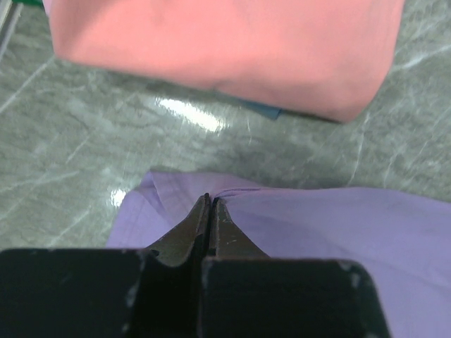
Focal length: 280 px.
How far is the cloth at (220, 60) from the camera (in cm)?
20.6
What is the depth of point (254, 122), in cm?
26.2
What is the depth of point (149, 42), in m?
0.18
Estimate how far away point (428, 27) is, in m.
0.25
